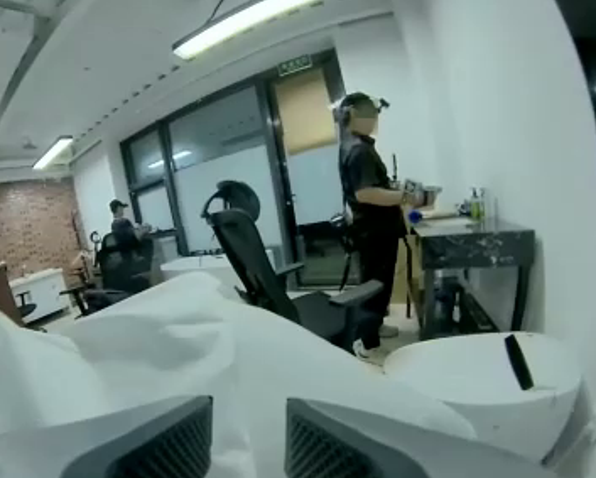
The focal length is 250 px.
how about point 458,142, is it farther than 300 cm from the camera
nope
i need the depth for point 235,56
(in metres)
2.372 m
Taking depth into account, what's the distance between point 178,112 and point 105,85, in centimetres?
102.5 cm
